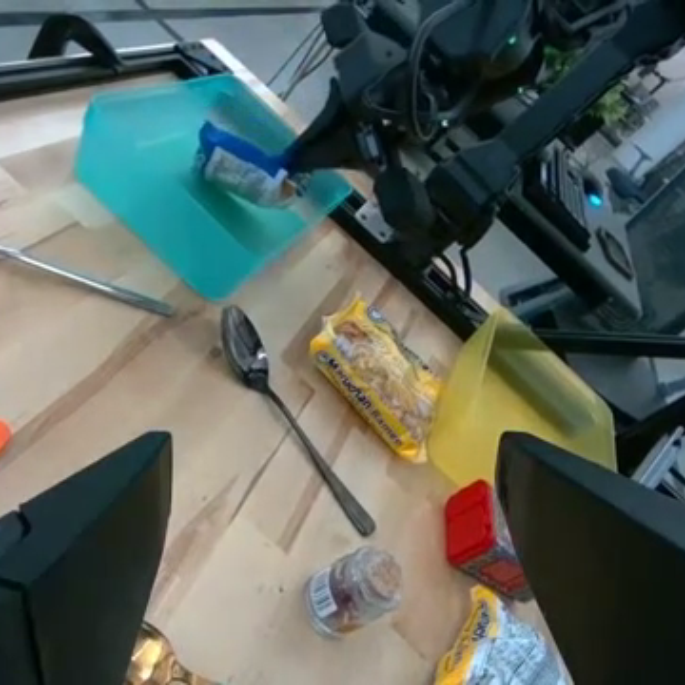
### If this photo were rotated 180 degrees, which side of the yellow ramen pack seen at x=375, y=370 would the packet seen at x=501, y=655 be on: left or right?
left

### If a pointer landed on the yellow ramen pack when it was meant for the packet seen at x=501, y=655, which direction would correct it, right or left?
right

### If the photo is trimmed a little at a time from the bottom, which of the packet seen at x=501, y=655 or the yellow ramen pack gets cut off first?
the packet

